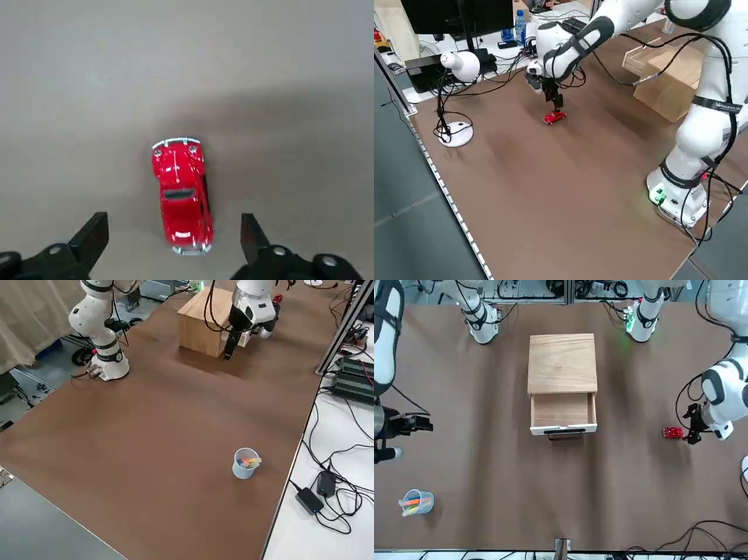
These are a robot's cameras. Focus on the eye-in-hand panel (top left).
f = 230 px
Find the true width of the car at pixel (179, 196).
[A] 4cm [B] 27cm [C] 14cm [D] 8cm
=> [A]
